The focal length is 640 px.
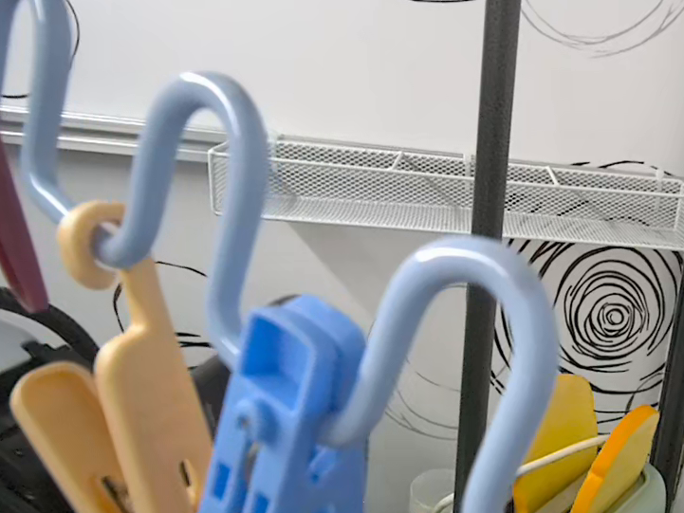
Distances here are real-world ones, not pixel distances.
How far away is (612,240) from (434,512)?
28.3 centimetres

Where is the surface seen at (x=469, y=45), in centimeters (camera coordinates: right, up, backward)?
(12.8, 19.4, -64.4)

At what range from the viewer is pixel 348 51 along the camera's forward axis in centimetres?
66.9

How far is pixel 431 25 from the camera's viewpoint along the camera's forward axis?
0.647m

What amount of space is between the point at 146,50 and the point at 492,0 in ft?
1.572

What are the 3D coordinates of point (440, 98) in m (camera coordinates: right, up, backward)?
(0.103, 0.148, -0.662)

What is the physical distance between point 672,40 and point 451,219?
11.19 inches

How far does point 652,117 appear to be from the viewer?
622 millimetres

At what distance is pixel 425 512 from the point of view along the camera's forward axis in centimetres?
57.1

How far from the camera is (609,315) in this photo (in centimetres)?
68.1

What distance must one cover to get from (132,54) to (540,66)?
1.253 feet

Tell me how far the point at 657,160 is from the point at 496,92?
0.426 metres

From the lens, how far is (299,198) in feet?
2.100

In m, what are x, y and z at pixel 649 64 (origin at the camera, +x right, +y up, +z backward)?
(0.309, 0.187, -0.612)

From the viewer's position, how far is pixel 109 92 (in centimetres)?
71.8

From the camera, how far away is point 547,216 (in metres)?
0.620

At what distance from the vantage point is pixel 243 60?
27.09 inches
